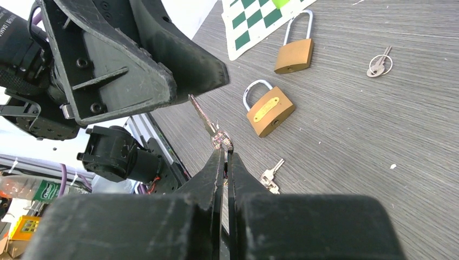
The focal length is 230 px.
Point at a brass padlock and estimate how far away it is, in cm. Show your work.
Position in the image: (273, 108)
Edges: (248, 119), (280, 90)
Apparent size = √((280 - 248)² + (119 - 90)²) = 43 px
Actual size ≈ 6.3 cm
Distance from the camera = focal length × actual size / apparent size = 230 × 6.3 / 43 = 33.7 cm
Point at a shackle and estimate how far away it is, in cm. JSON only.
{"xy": [309, 12], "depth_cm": 37.5}
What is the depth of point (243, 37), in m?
0.486
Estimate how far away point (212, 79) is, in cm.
14.1
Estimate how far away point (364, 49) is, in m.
0.295
